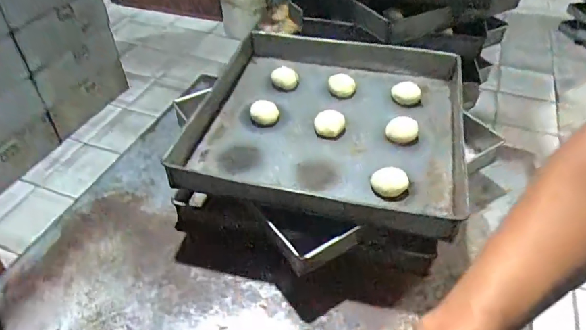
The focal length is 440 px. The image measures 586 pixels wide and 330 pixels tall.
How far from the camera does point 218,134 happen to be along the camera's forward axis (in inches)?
32.21

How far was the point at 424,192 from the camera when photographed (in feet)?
2.355

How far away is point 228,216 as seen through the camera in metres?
0.707

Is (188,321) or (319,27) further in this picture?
(319,27)

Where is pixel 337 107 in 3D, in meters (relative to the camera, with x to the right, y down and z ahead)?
(0.094, -0.121, 0.928)

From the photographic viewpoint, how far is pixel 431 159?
77.7 cm

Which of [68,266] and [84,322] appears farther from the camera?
[68,266]

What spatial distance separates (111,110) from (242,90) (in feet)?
6.021

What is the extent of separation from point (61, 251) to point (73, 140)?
5.611ft

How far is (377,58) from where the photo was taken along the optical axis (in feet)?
3.171

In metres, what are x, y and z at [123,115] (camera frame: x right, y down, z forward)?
(-0.951, -0.275, 2.495)

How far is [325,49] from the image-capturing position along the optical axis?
3.319 feet

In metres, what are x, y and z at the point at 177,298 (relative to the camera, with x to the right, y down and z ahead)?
(-0.185, 0.214, 0.713)

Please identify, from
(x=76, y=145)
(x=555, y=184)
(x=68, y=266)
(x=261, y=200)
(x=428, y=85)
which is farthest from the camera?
(x=76, y=145)

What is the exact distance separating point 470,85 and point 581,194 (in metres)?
0.965

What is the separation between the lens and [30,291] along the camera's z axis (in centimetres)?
72.0

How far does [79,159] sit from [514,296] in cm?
224.3

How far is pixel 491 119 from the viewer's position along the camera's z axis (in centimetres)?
255.3

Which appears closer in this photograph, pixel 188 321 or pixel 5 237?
pixel 188 321

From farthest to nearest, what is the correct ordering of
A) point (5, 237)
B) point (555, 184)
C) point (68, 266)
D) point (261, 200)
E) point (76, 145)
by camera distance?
point (76, 145)
point (5, 237)
point (68, 266)
point (261, 200)
point (555, 184)

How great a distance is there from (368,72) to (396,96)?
0.107 m

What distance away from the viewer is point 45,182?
6.784 feet

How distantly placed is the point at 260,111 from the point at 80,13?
185.2cm
